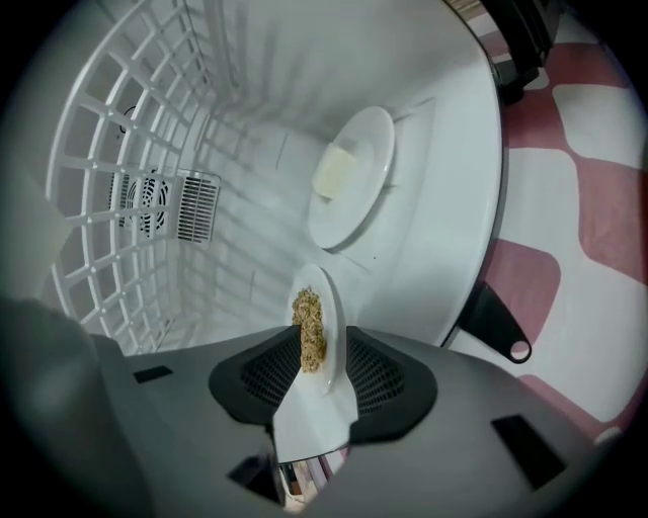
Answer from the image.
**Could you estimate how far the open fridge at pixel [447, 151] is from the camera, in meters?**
approx. 0.063 meters

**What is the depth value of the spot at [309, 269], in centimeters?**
approx. 19.0 centimeters

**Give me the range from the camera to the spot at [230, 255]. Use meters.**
approx. 0.206 meters

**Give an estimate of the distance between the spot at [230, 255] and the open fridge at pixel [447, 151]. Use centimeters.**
approx. 26.0 centimeters

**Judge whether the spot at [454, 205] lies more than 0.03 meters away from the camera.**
yes

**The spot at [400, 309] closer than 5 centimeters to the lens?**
no

